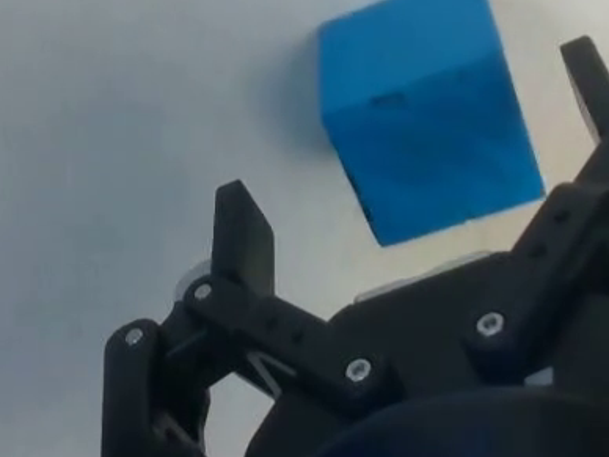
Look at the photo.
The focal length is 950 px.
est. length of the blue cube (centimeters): 6.7
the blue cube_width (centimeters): 4.7
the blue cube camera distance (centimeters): 24.3
